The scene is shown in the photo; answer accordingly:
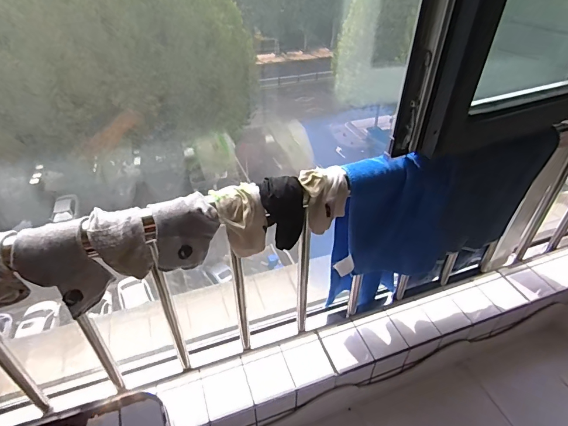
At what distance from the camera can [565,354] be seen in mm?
1010

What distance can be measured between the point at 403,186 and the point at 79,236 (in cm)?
49.7

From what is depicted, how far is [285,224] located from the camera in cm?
58.6

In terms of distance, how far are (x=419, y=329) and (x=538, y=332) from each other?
0.378 metres

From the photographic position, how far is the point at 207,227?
20.66 inches

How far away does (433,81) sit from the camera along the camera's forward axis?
49.4 cm

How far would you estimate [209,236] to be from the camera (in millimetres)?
535

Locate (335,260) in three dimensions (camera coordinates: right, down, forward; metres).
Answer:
(0.104, 0.096, 0.743)

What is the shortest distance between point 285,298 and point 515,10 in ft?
2.958

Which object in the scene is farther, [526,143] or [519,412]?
[519,412]

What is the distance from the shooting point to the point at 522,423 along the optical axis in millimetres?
972

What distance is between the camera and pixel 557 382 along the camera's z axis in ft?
3.340

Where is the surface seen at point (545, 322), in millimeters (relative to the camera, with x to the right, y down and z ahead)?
(727, 303, 1028)

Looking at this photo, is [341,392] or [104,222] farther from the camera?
[341,392]

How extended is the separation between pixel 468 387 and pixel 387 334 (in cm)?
29.9

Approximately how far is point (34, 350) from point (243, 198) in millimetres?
768

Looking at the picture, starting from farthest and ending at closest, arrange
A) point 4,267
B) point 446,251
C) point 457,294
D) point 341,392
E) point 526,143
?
1. point 457,294
2. point 341,392
3. point 446,251
4. point 526,143
5. point 4,267

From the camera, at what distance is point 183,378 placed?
83.3 centimetres

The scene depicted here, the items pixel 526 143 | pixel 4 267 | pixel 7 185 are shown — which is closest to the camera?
pixel 4 267

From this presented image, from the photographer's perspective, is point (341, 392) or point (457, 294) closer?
point (341, 392)

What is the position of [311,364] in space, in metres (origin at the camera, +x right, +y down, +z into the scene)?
(0.065, 0.358, 0.875)

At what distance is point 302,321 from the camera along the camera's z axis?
0.817 meters

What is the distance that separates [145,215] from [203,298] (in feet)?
1.875
